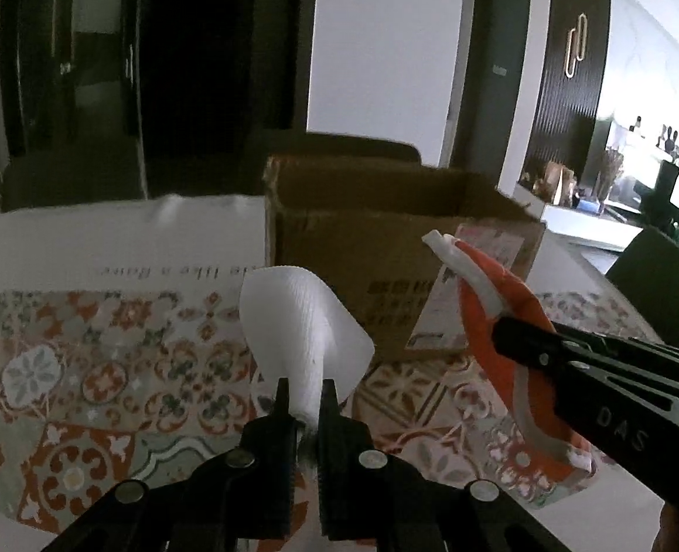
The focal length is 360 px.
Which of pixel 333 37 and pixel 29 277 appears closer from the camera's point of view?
pixel 29 277

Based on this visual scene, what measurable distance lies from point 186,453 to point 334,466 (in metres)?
0.22

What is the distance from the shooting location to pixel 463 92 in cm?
320.5

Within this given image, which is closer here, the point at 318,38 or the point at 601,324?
the point at 601,324

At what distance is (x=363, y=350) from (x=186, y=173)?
64.26 inches

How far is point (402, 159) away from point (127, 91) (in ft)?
4.22

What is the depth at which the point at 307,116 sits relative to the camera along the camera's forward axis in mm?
1348

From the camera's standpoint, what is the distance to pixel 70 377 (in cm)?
26.2

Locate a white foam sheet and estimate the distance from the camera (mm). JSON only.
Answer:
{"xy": [301, 327], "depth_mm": 137}

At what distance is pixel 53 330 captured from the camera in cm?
30.4

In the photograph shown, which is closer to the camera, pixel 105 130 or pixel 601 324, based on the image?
pixel 601 324

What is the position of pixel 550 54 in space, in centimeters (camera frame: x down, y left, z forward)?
(-162.5, -157.2, 192.4)

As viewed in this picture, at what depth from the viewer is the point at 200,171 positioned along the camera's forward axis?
1529mm

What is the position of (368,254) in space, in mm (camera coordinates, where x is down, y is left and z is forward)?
(-15, -21, 258)

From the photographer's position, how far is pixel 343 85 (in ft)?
4.25

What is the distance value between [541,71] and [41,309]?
2.98 meters

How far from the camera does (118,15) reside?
101.1 centimetres

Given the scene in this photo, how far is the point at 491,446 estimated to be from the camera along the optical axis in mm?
267
